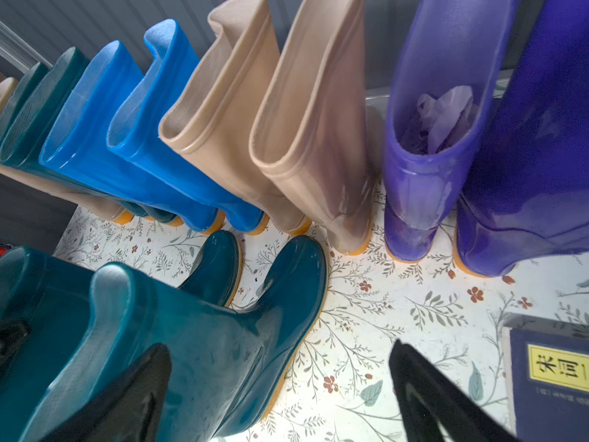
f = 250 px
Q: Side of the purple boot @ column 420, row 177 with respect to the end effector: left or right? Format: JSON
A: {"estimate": "right"}
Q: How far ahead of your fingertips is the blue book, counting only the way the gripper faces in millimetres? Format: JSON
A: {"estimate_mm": 86}
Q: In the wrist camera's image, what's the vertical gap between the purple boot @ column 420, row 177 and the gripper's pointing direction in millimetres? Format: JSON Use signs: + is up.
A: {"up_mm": 49}
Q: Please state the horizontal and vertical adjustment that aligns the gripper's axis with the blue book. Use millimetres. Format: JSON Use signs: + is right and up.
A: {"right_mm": 280, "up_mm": -149}
